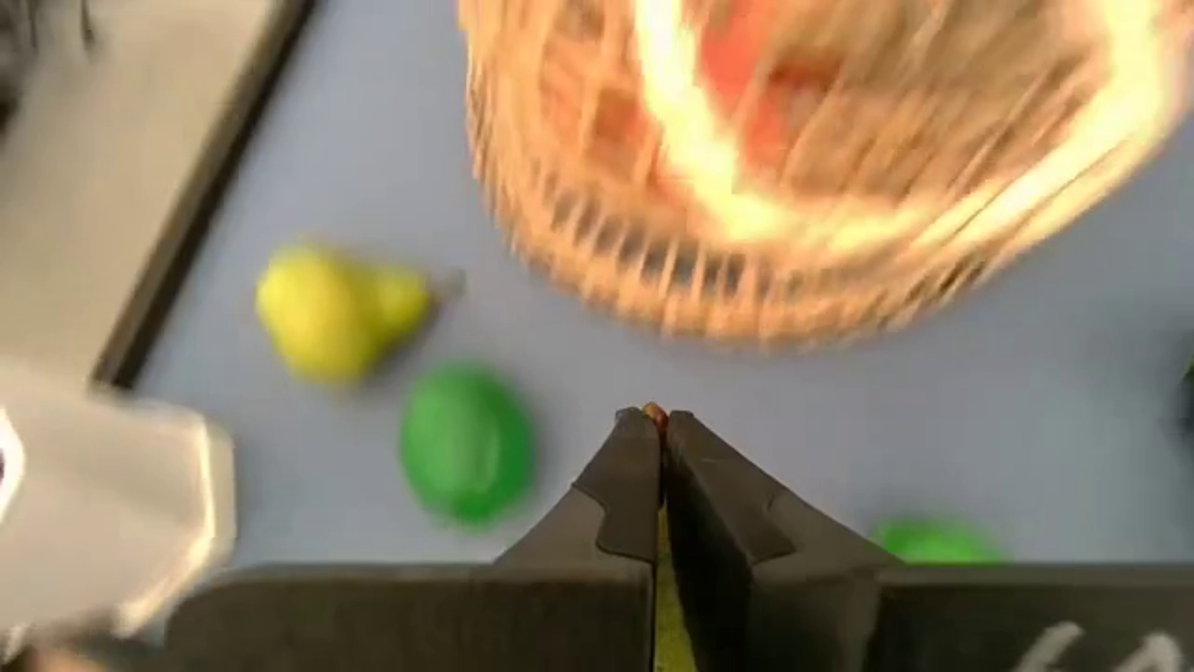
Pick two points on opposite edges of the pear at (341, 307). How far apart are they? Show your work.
True size: about 7.3 cm
Opposite edges: (323, 382), (354, 259)
Apparent size = sqrt((354 - 323)^2 + (382 - 259)^2) = 127 px
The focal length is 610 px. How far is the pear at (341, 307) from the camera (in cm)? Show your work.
Depth = focal length * true size / apparent size = 610 * 7.3 / 127 = 35.1 cm
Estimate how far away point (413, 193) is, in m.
0.410
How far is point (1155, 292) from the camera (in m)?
0.293
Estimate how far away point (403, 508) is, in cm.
35.4
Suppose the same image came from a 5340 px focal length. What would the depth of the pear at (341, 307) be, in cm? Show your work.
Depth = focal length * true size / apparent size = 5340 * 7.3 / 127 = 306.9 cm
